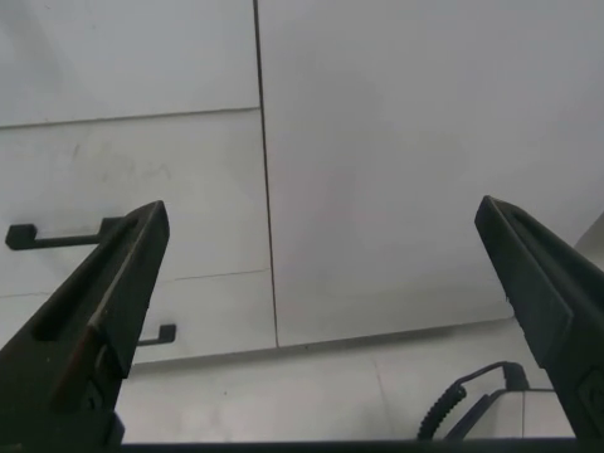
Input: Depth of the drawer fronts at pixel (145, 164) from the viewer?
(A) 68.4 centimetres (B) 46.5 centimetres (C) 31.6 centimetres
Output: (C) 31.6 centimetres
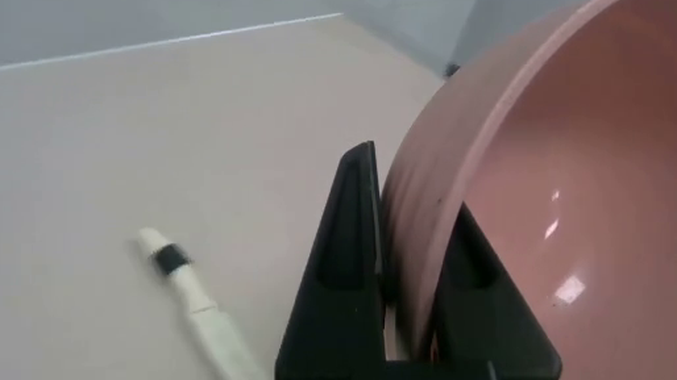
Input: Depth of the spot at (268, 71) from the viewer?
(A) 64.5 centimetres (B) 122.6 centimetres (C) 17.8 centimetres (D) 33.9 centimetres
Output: (A) 64.5 centimetres
